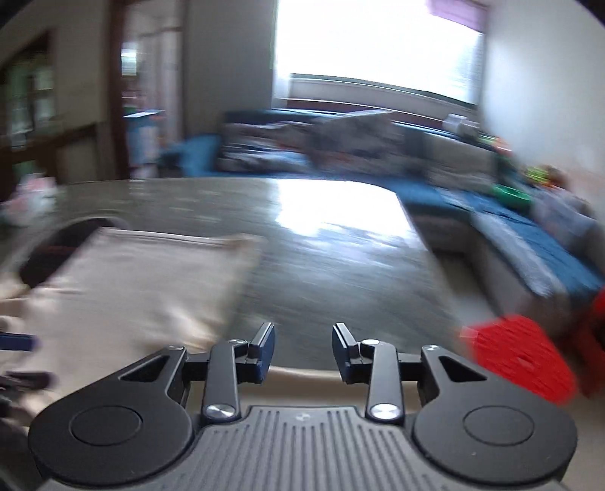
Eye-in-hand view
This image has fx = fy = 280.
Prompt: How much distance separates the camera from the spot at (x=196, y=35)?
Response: 1.53 metres.

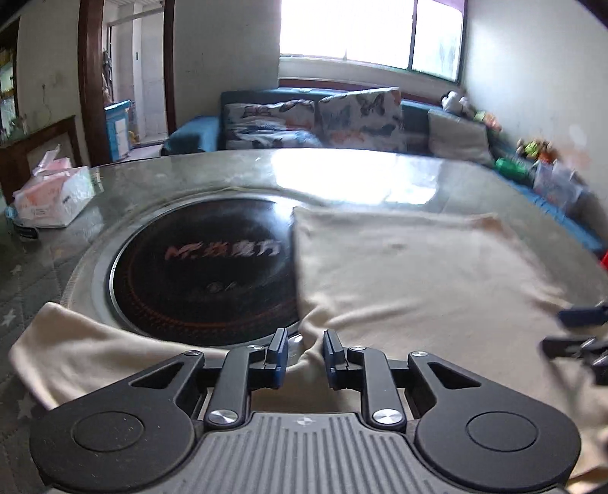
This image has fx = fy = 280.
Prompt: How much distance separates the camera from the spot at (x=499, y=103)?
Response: 1.89 metres.

